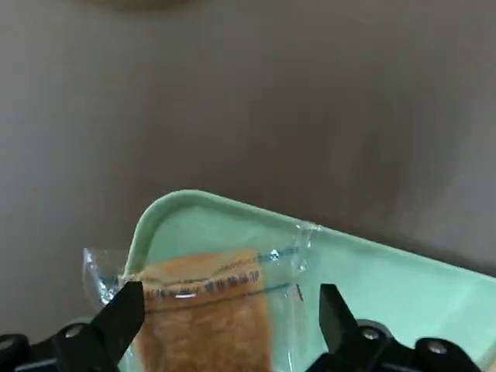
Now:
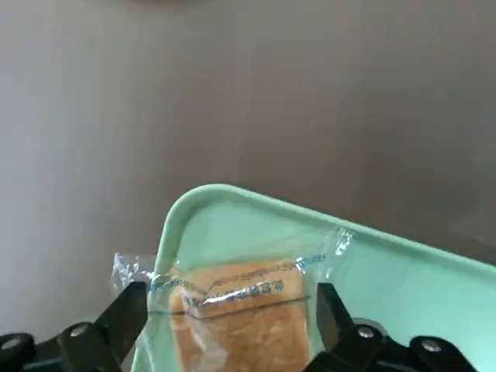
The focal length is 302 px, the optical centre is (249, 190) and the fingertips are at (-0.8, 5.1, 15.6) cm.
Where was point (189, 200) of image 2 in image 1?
[162, 204]
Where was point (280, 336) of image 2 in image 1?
[244, 325]
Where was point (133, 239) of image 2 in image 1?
[101, 238]
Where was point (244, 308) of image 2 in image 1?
[209, 300]
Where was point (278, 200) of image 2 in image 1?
[247, 204]
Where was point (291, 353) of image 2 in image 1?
[254, 341]
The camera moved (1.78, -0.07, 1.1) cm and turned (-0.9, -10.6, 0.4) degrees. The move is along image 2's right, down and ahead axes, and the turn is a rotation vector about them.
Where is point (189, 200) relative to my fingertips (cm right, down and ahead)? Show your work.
Match in image 1: (162, 204)
Lens distortion: small
With the camera's turn undone = (162, 204) rotated by (0.9, 10.6, -0.4) degrees = (220, 199)
Shift in x = 220 − 189 = 31 px
Pixels from centre = 220 − 249 = -29 px
Depth = (focal length × move right − pixels from centre × move ahead) / shift = (302 × 1.78 − (-29) × 1.1) / 31 = (537.56 − (-31.9)) / 31 = 569.46 / 31 = 18.4 cm
Right of the camera = (x − centre x) × depth / focal length = (189 − 249) × 18.4 / 302 = -3.7 cm
Down from the camera = (y − centre y) × depth / focal length = (200 − 190) × 18.4 / 302 = 0.6 cm
Offset = (right, down, depth) − fingertips = (-3.7, 0.6, 18.4) − (-0.8, 5.1, 15.6) = (-2.9, -4.5, 2.8) cm
Would closing now pinch that exact spot? no
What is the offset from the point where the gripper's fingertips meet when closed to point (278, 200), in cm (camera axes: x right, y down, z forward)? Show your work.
Match in image 1: (247, 204)
Lens distortion: small
With the camera's turn undone = (247, 204) rotated by (0.9, 10.6, -0.4) degrees = (304, 199)
Shift in x = 304 − 278 = 26 px
Pixels from centre = 304 − 249 = 55 px
Depth = (focal length × move right − pixels from centre × move ahead) / shift = (302 × 1.78 − 55 × 1.1) / 26 = (537.56 − 60.5) / 26 = 477.06 / 26 = 18.3 cm
Right of the camera = (x − centre x) × depth / focal length = (278 − 249) × 18.3 / 302 = 1.8 cm
Down from the camera = (y − centre y) × depth / focal length = (200 − 190) × 18.3 / 302 = 0.6 cm
Offset = (right, down, depth) − fingertips = (1.8, 0.6, 18.3) − (-0.8, 5.1, 15.6) = (2.6, -4.5, 2.7) cm
Would closing now pinch that exact spot? no
